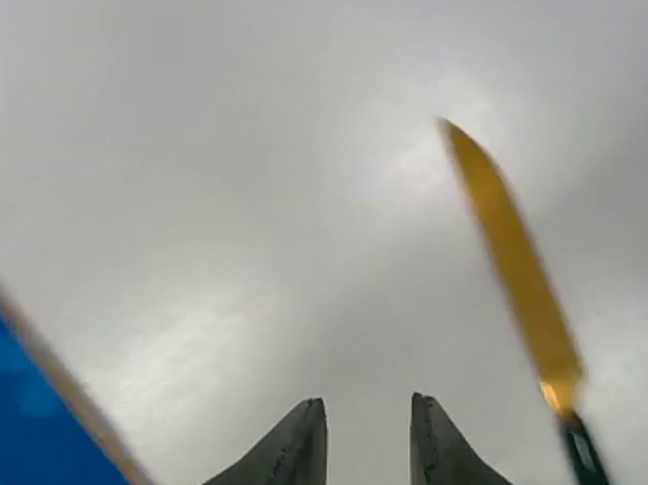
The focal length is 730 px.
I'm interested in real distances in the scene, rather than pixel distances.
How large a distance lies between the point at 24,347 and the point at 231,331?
79 mm

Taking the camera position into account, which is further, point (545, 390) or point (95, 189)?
point (95, 189)

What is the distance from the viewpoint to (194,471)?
0.272 m

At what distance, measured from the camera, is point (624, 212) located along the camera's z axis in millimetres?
245

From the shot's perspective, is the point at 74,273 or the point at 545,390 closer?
the point at 545,390

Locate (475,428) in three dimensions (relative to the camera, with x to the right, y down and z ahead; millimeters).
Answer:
(55, 67, 255)

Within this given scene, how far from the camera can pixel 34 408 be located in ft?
0.914

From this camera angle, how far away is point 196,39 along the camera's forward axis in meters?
0.264

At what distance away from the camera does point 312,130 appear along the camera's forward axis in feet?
0.851

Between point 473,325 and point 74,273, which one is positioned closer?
point 473,325

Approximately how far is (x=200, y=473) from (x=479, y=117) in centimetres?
16.4

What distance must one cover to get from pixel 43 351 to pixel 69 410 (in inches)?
0.94

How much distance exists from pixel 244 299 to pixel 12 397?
3.83 inches

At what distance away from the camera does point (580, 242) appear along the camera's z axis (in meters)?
0.247

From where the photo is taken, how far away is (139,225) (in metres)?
0.270

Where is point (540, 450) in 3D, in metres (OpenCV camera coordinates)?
(0.078, 0.075, 0.252)

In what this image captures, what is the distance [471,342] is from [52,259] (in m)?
0.155

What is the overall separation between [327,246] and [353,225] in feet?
0.038

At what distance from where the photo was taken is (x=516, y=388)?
0.828 feet

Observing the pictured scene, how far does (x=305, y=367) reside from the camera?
264 millimetres

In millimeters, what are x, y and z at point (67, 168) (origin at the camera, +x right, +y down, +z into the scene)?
(-91, -25, 273)
